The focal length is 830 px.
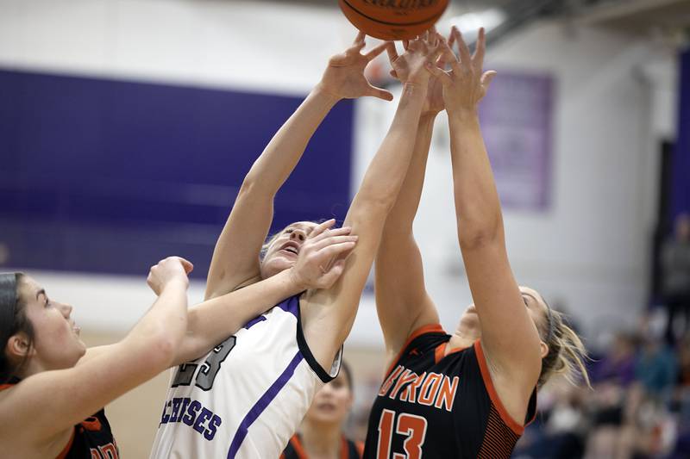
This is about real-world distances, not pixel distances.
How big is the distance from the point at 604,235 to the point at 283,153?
13888mm

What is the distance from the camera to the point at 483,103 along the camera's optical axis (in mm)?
14750

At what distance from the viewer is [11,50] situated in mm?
14016

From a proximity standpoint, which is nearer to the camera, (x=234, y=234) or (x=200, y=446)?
(x=200, y=446)

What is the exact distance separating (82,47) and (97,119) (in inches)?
49.2

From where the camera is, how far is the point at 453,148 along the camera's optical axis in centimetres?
276

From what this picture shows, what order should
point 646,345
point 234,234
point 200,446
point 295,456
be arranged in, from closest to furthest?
1. point 200,446
2. point 234,234
3. point 295,456
4. point 646,345

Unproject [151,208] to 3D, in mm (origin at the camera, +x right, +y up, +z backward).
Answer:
(-3266, 349, -13953)

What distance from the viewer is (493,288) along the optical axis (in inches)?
105

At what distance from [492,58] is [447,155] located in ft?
6.97

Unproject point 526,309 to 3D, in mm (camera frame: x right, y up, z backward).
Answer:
(601, -266, -2738)

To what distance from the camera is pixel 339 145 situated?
48.5 feet

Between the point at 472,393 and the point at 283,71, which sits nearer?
the point at 472,393

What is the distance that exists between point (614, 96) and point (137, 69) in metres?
8.97

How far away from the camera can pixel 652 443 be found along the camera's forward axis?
8.16 metres

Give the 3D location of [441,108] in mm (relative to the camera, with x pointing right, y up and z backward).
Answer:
(352, 442, -3029)

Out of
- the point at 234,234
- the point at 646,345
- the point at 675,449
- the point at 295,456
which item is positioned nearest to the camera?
the point at 234,234

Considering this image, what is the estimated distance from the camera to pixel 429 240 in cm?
1469

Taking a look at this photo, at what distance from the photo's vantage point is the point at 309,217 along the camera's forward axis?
14.0 metres

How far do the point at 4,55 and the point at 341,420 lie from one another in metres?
12.2

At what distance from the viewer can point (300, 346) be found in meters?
2.50

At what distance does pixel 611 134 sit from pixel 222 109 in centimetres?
741

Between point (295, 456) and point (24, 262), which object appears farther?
point (24, 262)
